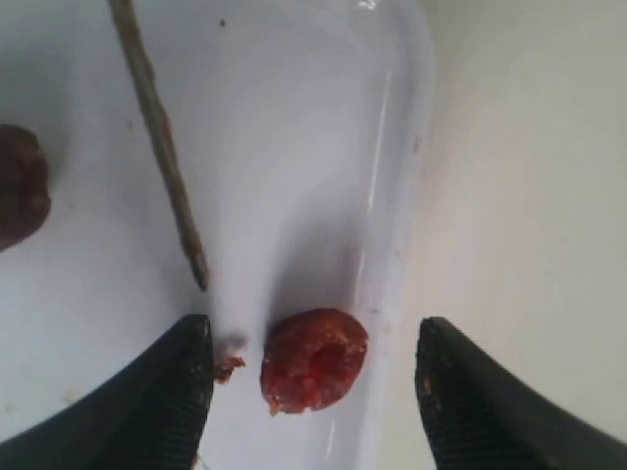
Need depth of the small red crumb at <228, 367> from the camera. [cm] 13.3 centimetres.
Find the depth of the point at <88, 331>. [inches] 4.7 inches.
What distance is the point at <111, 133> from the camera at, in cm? 11.7 centimetres.
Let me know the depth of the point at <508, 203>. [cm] 16.9 centimetres.
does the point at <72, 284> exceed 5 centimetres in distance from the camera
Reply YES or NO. YES.
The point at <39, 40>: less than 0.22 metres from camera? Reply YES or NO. YES.
